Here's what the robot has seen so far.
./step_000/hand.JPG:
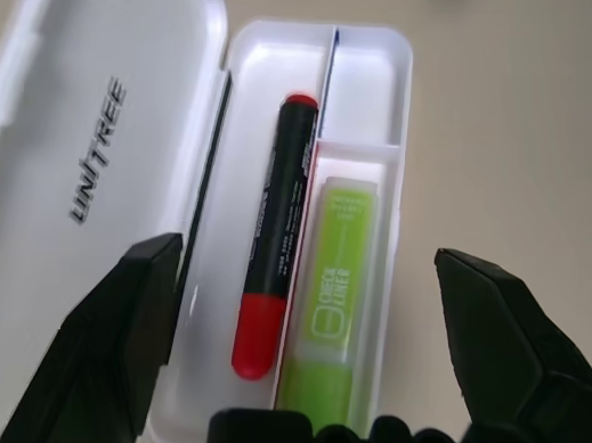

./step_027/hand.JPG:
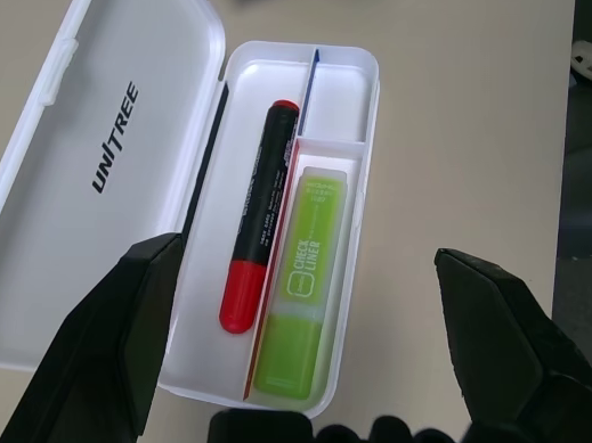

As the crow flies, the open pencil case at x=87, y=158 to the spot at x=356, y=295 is 13.5 cm.
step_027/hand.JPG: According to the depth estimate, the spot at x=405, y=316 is 21.1 cm from the camera.
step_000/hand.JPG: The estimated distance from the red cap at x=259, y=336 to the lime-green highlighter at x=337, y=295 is 3.5 cm.
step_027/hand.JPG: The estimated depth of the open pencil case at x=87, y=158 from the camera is 18.5 cm.
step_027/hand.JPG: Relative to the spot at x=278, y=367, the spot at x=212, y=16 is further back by 5.5 cm.
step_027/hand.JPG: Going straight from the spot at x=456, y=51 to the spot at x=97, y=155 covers 20.6 cm.
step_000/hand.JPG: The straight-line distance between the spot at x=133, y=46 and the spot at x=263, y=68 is 7.3 cm.
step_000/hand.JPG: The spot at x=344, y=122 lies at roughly 21.6 cm from the camera.
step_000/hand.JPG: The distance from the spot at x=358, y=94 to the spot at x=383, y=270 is 8.8 cm.
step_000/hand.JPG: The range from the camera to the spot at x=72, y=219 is 14.8 cm.
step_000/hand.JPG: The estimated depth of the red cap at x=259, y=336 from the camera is 17.6 cm.
